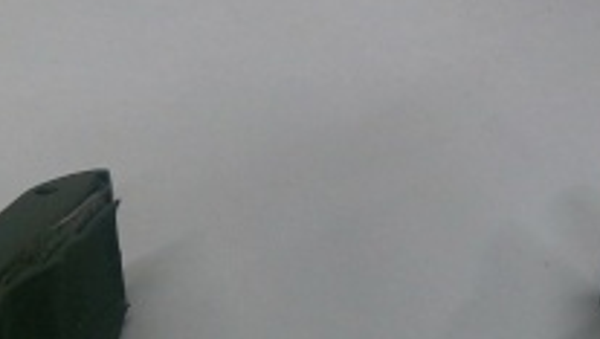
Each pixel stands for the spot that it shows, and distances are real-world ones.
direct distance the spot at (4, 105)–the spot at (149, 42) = 1.3 inches
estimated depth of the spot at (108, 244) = 3.4 inches
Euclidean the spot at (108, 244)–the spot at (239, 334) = 1.0 inches
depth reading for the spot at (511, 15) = 5.8 inches
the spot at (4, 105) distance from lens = 5.2 inches
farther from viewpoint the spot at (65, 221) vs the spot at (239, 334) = The spot at (239, 334)
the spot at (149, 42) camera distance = 5.6 inches
